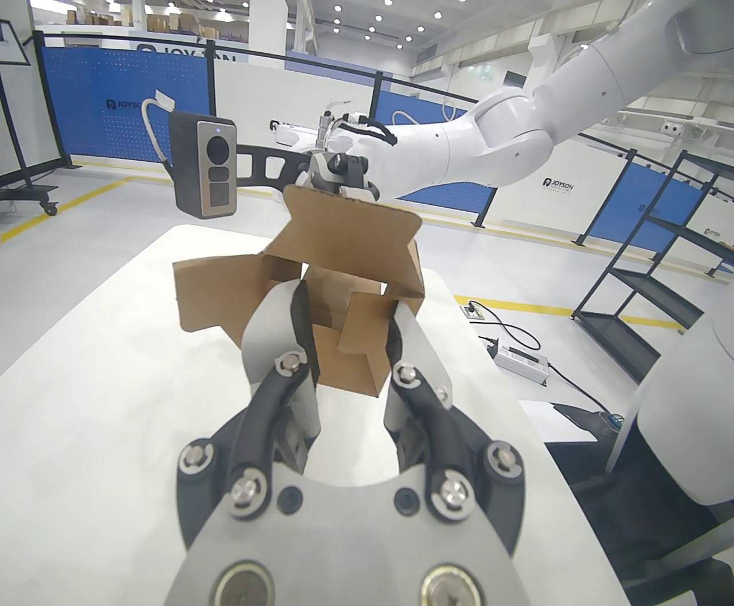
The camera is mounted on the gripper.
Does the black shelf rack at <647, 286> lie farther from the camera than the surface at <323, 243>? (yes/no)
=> Yes.
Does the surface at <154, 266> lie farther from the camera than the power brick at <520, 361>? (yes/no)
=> No.
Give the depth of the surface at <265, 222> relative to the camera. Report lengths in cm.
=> 222.3 centimetres.
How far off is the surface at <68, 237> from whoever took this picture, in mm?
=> 1556 millimetres.
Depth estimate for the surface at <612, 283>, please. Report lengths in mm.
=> 2426 millimetres.
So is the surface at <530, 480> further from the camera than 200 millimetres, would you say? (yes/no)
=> Yes.
